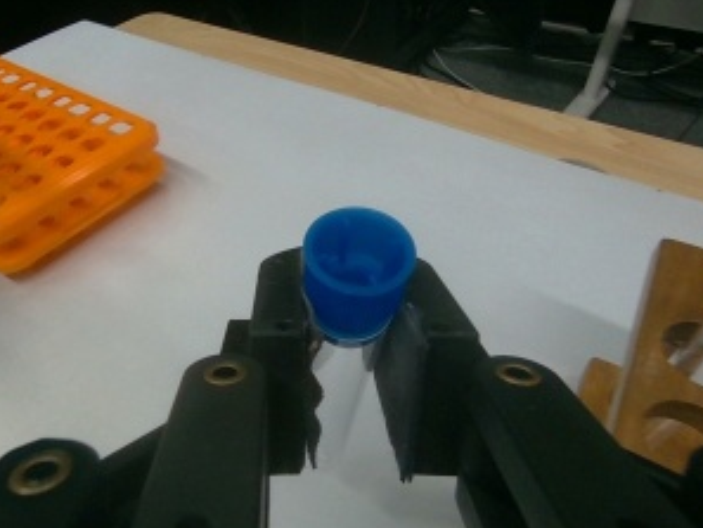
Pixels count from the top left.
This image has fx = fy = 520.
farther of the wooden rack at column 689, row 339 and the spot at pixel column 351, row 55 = the spot at pixel column 351, row 55
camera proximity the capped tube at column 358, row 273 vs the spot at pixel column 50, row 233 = the capped tube at column 358, row 273
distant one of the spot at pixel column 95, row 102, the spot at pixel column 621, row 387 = the spot at pixel column 95, row 102
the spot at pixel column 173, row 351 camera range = 24.8cm
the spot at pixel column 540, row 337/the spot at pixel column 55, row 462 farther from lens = the spot at pixel column 540, row 337
